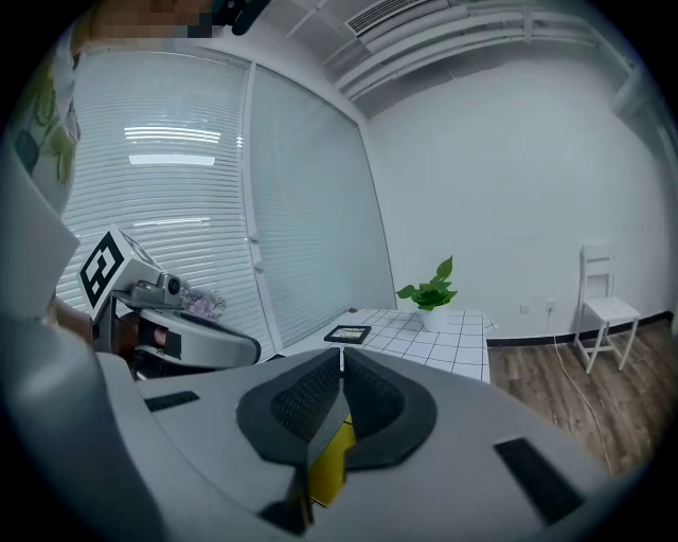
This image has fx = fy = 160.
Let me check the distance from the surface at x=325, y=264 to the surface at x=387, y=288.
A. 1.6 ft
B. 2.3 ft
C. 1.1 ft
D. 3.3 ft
B.
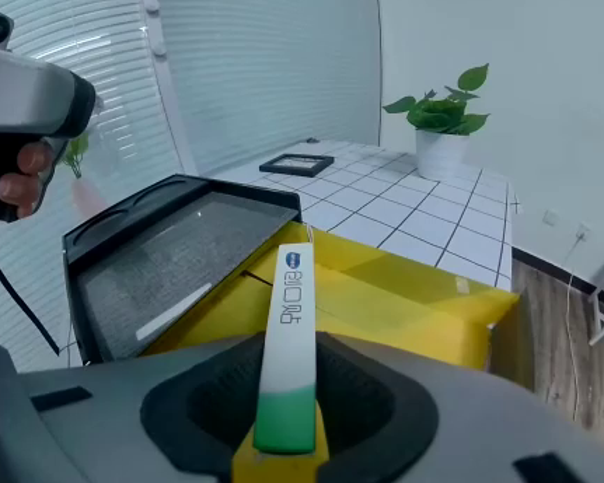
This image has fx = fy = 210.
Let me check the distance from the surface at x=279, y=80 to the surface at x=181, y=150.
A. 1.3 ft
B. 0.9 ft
A.
